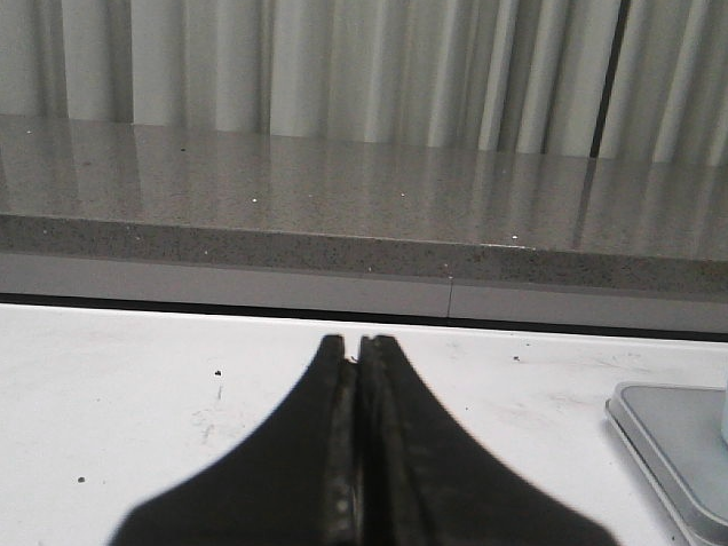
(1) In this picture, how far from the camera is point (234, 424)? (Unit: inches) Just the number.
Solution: 16.9
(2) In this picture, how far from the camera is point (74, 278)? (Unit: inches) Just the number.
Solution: 23.0
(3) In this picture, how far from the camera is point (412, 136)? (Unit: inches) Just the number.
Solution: 46.9
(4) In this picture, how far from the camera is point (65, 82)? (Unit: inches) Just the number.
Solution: 43.7
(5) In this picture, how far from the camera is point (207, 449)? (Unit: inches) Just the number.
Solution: 15.8
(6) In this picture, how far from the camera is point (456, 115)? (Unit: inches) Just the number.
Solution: 45.9
